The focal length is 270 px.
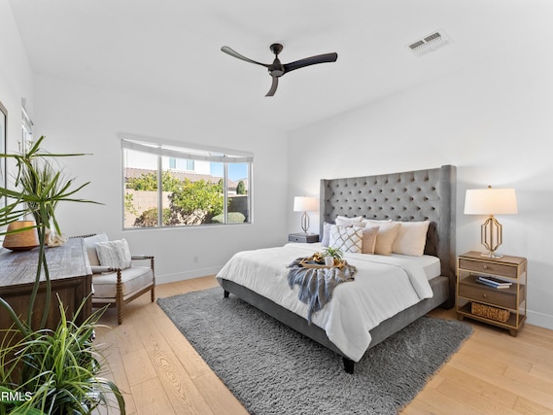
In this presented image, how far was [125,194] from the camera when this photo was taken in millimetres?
3799

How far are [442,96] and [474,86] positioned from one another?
32cm

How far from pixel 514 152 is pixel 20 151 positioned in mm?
4784

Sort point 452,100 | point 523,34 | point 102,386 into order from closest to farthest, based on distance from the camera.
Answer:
1. point 102,386
2. point 523,34
3. point 452,100

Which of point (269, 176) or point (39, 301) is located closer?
point (39, 301)

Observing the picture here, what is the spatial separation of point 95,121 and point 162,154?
2.94 feet

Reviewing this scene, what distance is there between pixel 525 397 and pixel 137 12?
3.89 meters

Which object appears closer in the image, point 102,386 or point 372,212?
point 102,386

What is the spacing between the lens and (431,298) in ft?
8.98

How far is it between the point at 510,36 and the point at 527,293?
8.14 feet

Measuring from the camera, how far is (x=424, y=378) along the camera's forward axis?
1868mm

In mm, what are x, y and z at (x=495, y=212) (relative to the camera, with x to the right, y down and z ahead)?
(2011, 44, 2487)

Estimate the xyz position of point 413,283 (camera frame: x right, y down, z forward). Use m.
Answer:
(1.28, 0.71, 2.51)

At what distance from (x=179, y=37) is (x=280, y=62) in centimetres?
97

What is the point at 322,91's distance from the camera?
361 cm

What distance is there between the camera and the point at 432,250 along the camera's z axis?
3243 millimetres

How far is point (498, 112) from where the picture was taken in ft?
9.44

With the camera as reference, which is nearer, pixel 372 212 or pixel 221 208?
pixel 372 212

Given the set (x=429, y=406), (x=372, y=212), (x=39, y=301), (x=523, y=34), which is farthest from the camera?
(x=372, y=212)

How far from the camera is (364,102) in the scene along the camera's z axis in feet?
13.1

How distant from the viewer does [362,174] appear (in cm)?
415

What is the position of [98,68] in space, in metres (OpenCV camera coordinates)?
(-2.00, -1.56, 3.00)

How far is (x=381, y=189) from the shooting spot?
3794 mm
